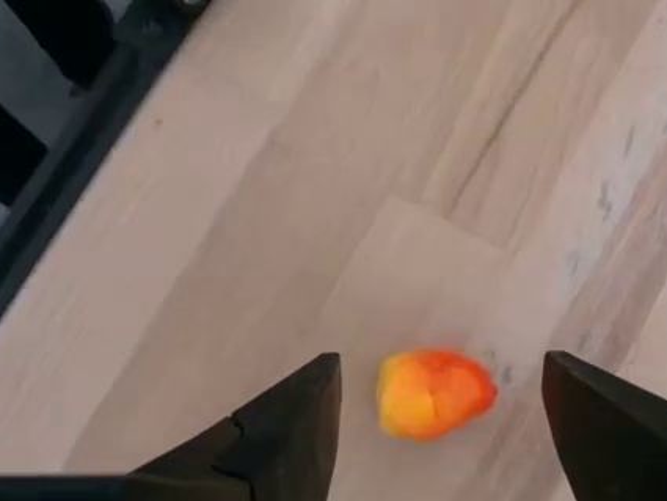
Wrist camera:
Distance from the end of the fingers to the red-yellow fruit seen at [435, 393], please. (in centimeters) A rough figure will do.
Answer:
About 3 centimeters.
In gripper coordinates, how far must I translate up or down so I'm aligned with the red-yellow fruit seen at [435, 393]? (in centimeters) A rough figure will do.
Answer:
2 centimeters down.
